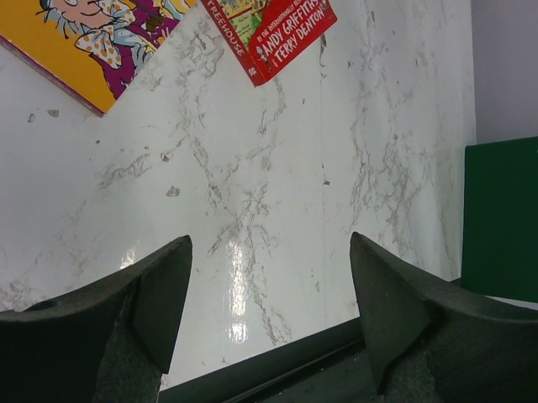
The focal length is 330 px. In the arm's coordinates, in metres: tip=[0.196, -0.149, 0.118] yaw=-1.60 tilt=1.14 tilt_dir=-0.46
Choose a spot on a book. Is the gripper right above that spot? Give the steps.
Book: pixel (266, 33)
Going straight down, the gripper lands at: (166, 240)
Gap right in the image ~ 0.073 m
Gap up in the image ~ 0.176 m
Image right, in the arm's axes = (cos(yaw), sin(yaw)) = (cos(-1.60), sin(-1.60)) = (-0.029, -1.000)
Image up, in the arm's axes = (-sin(yaw), cos(yaw)) = (1.000, -0.029)
Move = gap right * image right + gap up * image up = 0.073 * (-0.029, -1.000) + 0.176 * (1.000, -0.029) = (0.174, -0.078) m
Target = tip + move = (0.196, -0.149) + (0.174, -0.078) = (0.370, -0.227) m
Distance to move = sqrt(0.174**2 + (-0.078)**2) = 0.191 m
Lined up (within 0.02 m)? 0.191 >= 0.02, so no
